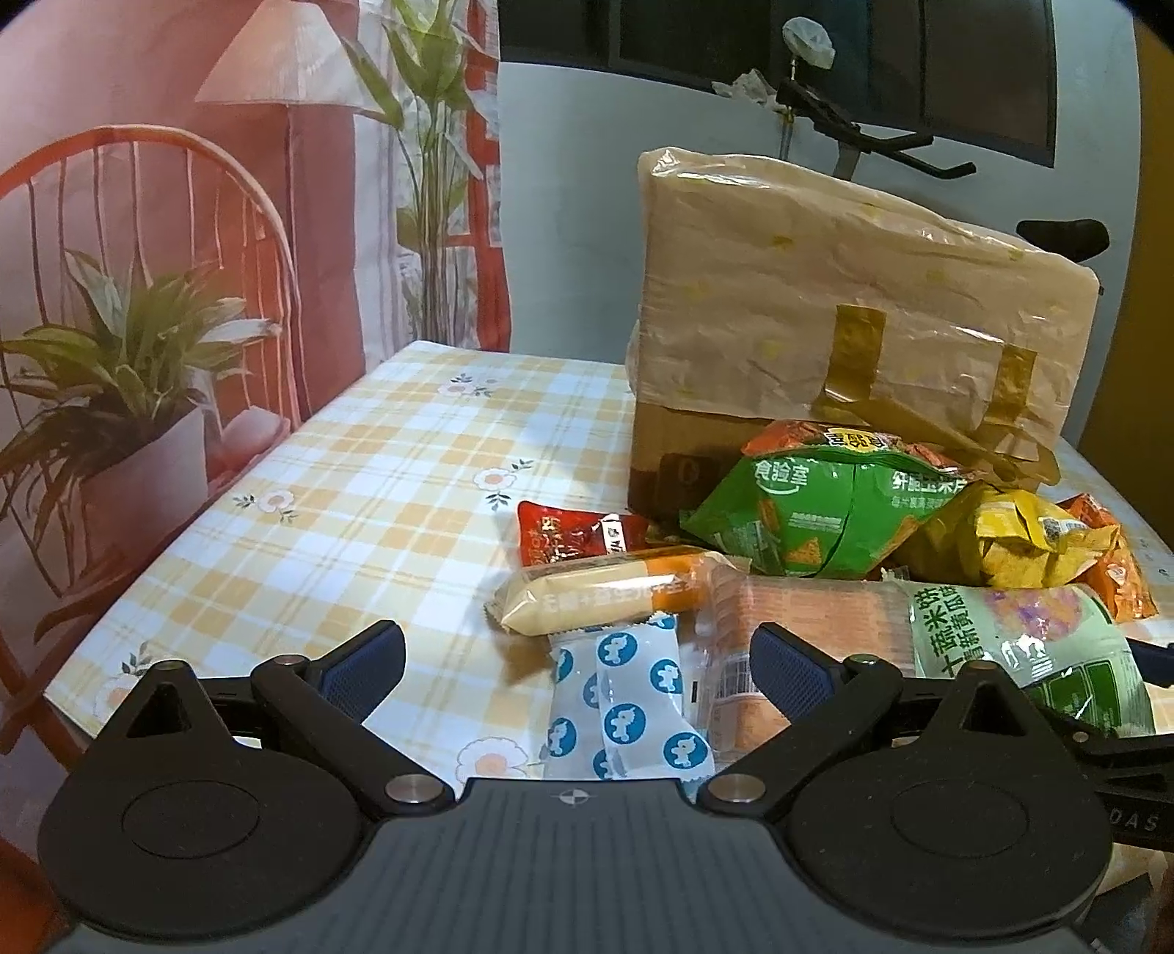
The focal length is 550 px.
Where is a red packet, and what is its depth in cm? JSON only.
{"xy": [566, 536], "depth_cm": 32.0}
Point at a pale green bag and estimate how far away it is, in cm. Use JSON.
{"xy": [1028, 654], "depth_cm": 17.0}
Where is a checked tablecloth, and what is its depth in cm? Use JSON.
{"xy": [353, 514], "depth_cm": 35.3}
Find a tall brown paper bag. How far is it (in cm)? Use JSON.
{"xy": [844, 294], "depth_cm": 24.5}
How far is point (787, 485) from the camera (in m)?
0.221
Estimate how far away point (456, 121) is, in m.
0.642
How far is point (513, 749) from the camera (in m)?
0.217
